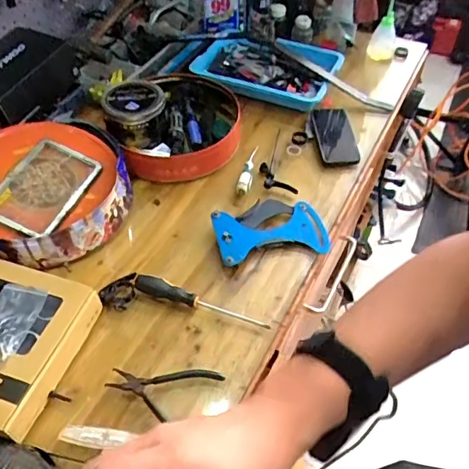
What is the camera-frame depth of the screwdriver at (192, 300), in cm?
74.7
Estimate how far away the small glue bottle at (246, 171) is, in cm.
94.2
